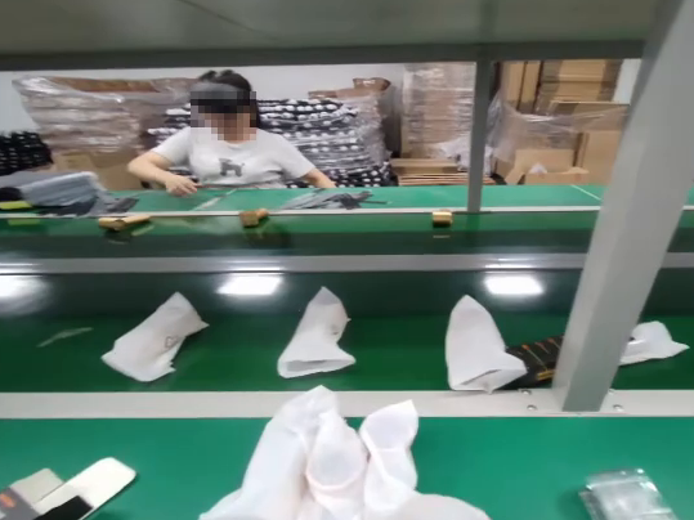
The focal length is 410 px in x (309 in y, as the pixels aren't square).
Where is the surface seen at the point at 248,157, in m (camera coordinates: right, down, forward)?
(-0.329, -0.470, 1.499)

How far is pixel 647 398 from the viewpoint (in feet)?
1.208

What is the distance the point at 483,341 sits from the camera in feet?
1.425

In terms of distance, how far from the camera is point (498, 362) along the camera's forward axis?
0.394 meters

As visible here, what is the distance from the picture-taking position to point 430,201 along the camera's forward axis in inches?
48.59

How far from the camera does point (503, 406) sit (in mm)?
388

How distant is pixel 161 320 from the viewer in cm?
55.0

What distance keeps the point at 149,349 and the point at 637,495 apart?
0.505 metres

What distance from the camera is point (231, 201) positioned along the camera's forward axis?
139.5 cm

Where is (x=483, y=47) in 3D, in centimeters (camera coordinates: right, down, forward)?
(28.5, -58.5, 83.4)

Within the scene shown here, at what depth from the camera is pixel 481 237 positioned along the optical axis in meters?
1.149

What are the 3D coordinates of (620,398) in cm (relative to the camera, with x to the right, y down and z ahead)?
(27.9, 18.9, 37.1)

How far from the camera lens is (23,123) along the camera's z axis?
515.1 centimetres
